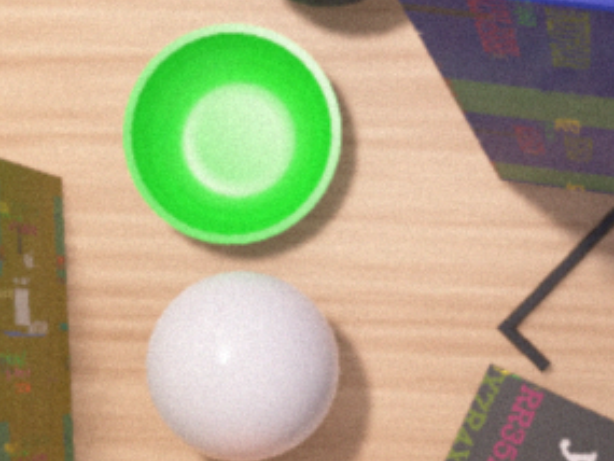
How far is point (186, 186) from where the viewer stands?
618 mm

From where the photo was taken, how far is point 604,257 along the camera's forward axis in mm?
595

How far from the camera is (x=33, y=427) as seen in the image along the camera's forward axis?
582mm

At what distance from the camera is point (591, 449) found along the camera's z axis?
581 mm

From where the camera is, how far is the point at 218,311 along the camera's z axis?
55.6 centimetres

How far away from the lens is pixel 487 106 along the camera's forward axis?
41.5 centimetres

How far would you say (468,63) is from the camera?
0.354 m

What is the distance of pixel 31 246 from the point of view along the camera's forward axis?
1.944 feet
